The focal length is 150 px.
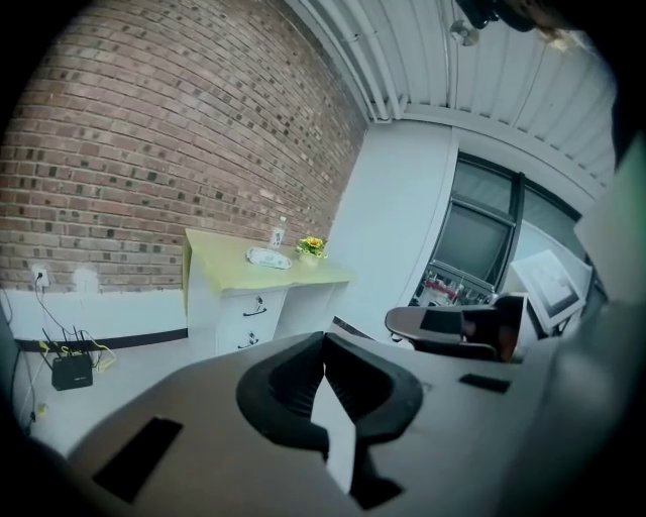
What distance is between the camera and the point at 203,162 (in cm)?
60.7

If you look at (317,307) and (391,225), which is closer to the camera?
(317,307)

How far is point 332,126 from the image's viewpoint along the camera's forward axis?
120.4 centimetres

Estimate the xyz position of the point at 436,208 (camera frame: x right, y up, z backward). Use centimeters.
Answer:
(115.2, 51.4, -129.4)

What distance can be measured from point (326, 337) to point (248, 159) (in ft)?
3.540

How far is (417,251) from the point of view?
54.52 inches

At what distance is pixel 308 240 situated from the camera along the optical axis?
0.917 metres

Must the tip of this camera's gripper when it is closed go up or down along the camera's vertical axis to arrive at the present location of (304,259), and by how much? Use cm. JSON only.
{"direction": "up", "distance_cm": 5.6}

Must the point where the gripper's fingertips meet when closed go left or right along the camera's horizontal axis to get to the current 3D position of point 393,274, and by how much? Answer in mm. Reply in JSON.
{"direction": "right", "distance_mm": 721}

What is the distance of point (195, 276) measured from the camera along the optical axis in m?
0.626

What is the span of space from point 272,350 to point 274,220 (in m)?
1.188

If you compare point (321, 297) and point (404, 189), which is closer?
point (321, 297)

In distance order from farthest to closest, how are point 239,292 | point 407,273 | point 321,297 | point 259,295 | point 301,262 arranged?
point 407,273, point 321,297, point 301,262, point 259,295, point 239,292

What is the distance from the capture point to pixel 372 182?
163.2 centimetres

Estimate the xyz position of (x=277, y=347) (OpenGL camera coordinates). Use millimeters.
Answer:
(-26, -51, -79)

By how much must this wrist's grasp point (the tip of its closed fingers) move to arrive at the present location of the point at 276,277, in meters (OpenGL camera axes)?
(-0.182, -0.014, -0.451)

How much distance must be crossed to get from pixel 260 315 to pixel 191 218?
2.144 ft

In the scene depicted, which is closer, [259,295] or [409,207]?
[259,295]

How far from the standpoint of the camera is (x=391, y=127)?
1531mm

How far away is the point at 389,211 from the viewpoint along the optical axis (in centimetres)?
153.3

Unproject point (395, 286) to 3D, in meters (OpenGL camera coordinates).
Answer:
(0.747, -0.276, -1.471)

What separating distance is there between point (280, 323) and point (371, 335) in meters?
0.990

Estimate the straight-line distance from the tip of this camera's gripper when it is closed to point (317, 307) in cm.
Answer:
116.1

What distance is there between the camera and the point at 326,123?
44.67 inches

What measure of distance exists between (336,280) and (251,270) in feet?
1.779

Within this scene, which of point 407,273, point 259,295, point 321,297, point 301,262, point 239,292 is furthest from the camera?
point 407,273

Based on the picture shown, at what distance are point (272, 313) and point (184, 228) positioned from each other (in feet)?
2.194
